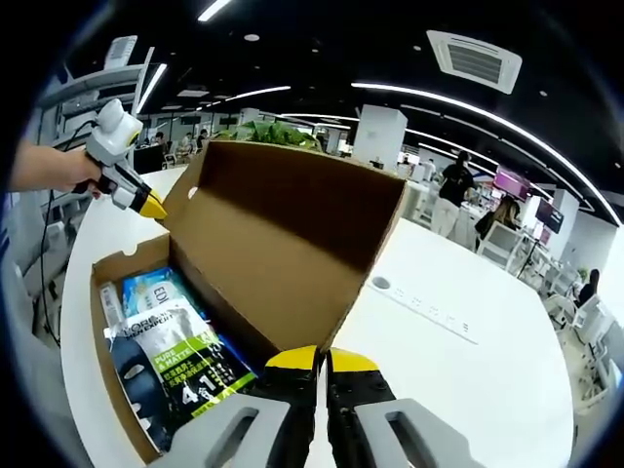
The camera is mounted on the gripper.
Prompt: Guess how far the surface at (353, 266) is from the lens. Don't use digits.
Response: sixteen centimetres

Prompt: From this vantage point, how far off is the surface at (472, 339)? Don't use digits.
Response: thirty centimetres

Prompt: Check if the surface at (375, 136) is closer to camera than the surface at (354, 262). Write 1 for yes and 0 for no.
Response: 0

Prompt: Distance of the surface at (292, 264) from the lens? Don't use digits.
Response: eighteen centimetres

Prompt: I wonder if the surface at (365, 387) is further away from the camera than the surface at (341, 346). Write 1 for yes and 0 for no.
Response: 0

